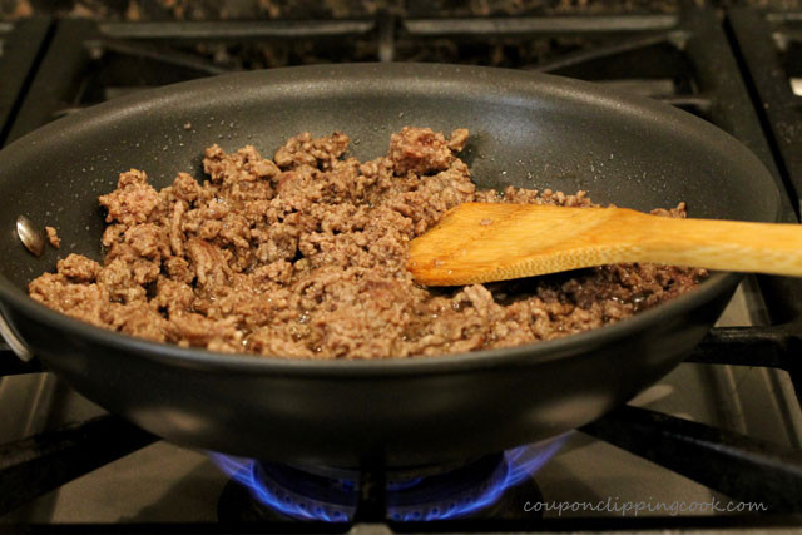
### Tell me the distance from the camera to the gas burner at (401, 489). Measure in cm.
Somewhere near 43.8 cm.

### What's the end-to-end length of the cooked ground beef at (325, 258), in cm?
Approximately 24.0 cm.

### Please, the length of the blue gas flame at (420, 511), in cm?
I'd put the blue gas flame at (420, 511) at 11.0 cm.

### Figure out the length of the gas burner at (401, 489). Measure in cm.
Estimated 10.3 cm.

### How far do you reckon the blue gas flame at (420, 511) is from the gas burner at (401, 489), in cm?
That's roughly 1.0 cm.

### What's the depth to the blue gas flame at (420, 511), in cm?
Around 43.5 cm.

